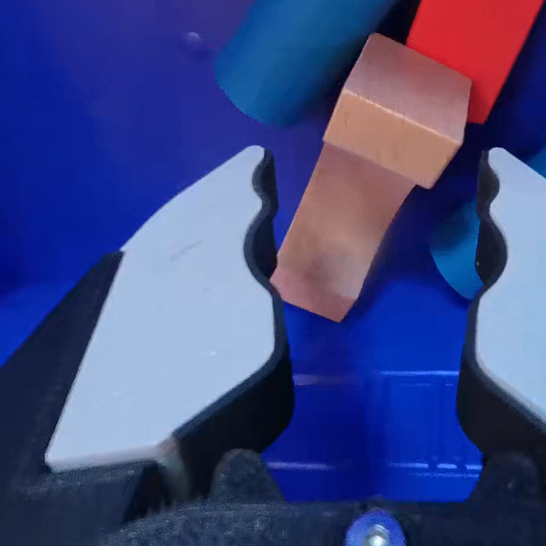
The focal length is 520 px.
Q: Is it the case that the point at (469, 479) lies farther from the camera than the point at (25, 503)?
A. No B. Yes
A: B. Yes
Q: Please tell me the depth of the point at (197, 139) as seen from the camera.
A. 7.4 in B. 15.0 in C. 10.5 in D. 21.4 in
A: A. 7.4 in
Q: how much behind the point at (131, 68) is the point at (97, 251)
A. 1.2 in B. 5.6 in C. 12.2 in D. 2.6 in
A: D. 2.6 in
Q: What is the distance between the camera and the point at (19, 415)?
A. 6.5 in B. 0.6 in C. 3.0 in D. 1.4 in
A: C. 3.0 in
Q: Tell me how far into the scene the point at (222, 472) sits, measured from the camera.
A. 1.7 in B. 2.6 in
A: B. 2.6 in
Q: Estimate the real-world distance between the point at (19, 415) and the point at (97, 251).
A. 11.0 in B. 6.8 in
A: B. 6.8 in
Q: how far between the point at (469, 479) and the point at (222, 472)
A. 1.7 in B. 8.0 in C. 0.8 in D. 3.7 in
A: D. 3.7 in
